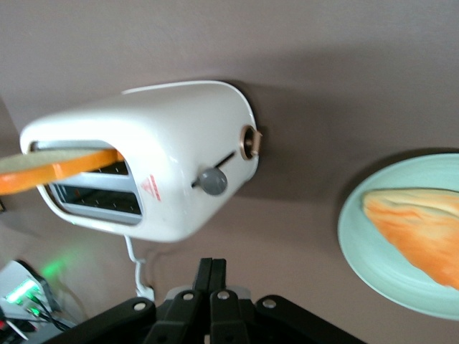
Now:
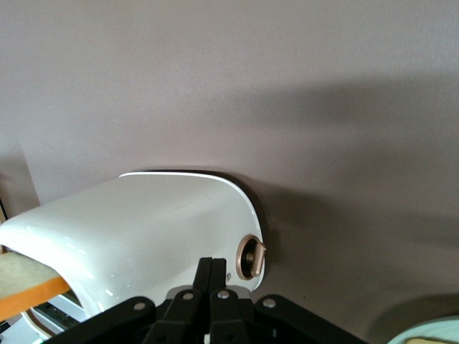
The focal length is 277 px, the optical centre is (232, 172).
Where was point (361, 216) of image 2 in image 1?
[335, 103]
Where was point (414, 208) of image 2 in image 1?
[373, 91]
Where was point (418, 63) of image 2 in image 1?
out of view
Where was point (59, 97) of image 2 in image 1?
[43, 22]
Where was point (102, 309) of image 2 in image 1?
[151, 159]
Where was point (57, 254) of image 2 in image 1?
[105, 127]
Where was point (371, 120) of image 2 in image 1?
[344, 20]
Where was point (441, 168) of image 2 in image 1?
[393, 55]
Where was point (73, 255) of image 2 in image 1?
[120, 124]
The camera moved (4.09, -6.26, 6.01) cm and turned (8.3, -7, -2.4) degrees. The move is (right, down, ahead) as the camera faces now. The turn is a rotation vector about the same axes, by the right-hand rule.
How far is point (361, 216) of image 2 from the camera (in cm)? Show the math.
In image 1: (335, 103)
Lens distortion: small
With the camera's turn undone = (335, 103) rotated by (-8.3, 7, 2.4) degrees = (375, 147)
Parallax in y = 147 - 216 = -69 px
Pixels from centre = 147 - 172 = -25 px
Depth = (focal length × move down - pixels from centre × move ahead) / parallax = (277 × (-6.26) - (-25) × 6.01) / (-69) = (-1734.02 - (-150.25)) / (-69) = -1583.77 / (-69) = 23.0 cm
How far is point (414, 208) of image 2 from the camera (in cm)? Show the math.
In image 1: (373, 91)
Lens distortion: small
With the camera's turn undone = (373, 91) rotated by (-8.3, 7, 2.4) degrees = (416, 136)
Parallax in y = 136 - 208 = -72 px
Pixels from centre = 136 - 172 = -36 px
Depth = (focal length × move down - pixels from centre × move ahead) / parallax = (277 × (-6.26) - (-36) × 6.01) / (-72) = (-1734.02 - (-216.36)) / (-72) = -1517.66 / (-72) = 21.1 cm
